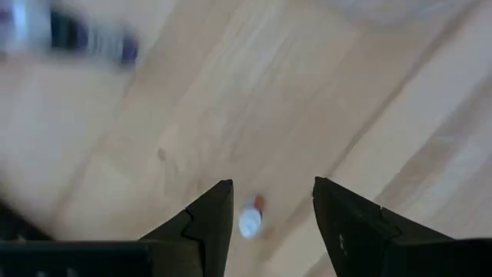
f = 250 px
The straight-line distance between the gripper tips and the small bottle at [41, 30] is 0.150 metres.
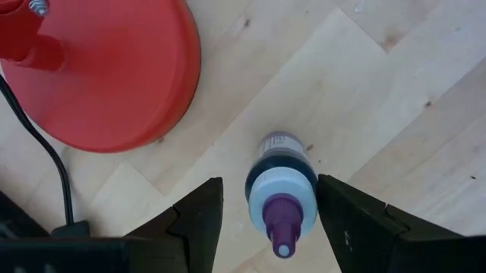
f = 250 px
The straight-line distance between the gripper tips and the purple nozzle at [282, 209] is 0.020 metres.
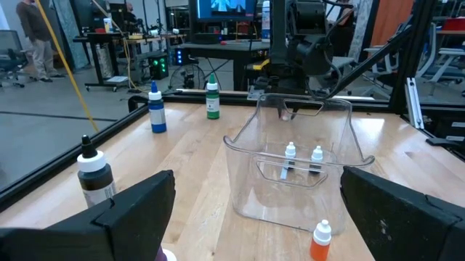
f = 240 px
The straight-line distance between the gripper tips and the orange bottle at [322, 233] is 0.169 metres.
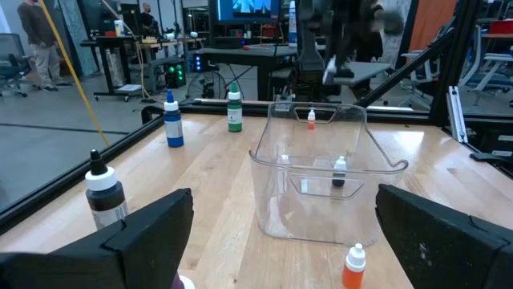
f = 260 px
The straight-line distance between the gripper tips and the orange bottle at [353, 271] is 0.176 metres.
